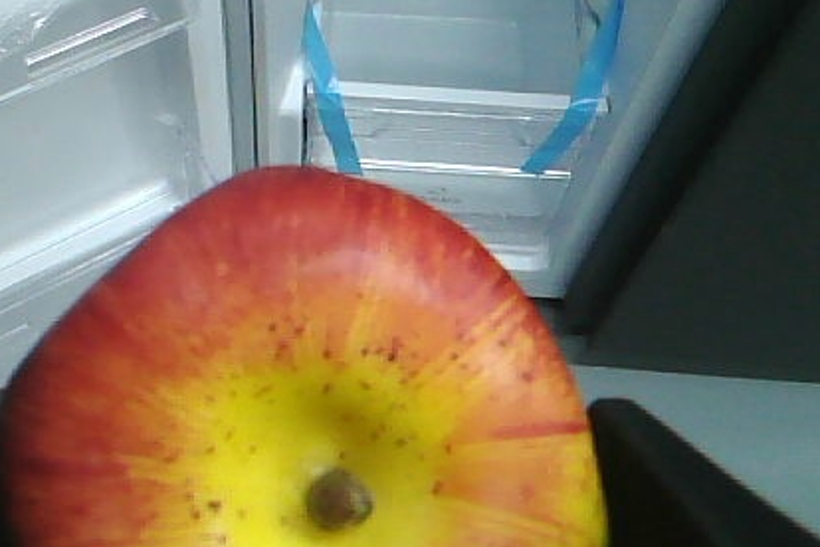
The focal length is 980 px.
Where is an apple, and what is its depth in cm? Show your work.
Location: (298, 454)
Edges: (2, 446), (591, 446)
Size in pixels = 591 - 2 = 589 px
True size ≈ 6.3 cm
Distance = focal length · true size / size in pixels = 980 · 6.3 / 589 = 10.5 cm
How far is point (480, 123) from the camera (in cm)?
98.0
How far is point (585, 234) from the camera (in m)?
1.082
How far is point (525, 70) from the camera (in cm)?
125.3
